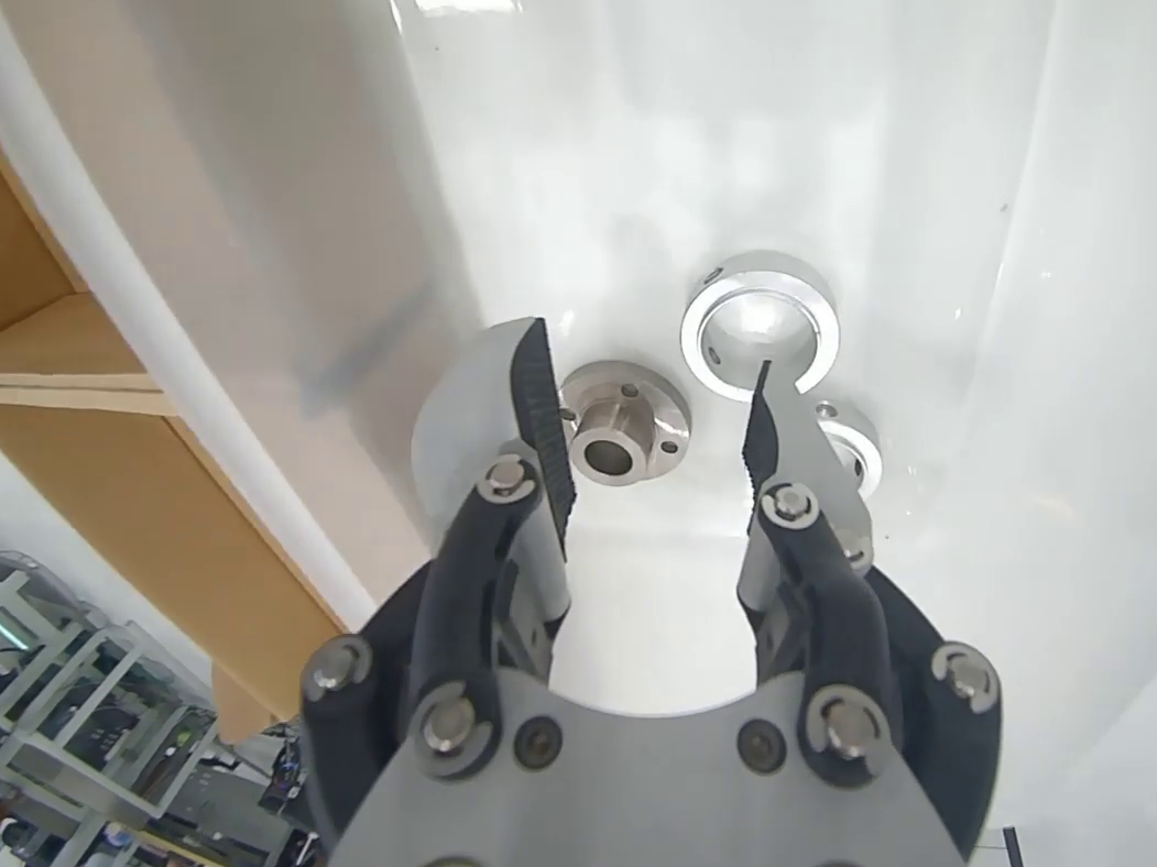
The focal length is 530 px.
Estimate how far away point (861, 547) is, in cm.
8.6
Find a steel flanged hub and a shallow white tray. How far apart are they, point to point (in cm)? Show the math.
Steel flanged hub: pixel (622, 438), depth ~ 18.7 cm
Shallow white tray: pixel (735, 64), depth ~ 13.5 cm
Offset across the image ~ 10.8 cm
Depth offset = 18.7 - 13.5 = 5.2 cm
Total distance = sqrt(offset across the image**2 + depth offset**2) = sqrt(10.8**2 + 5.2**2) = 12.0 cm
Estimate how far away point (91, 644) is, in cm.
253.5
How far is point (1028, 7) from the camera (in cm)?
11.7
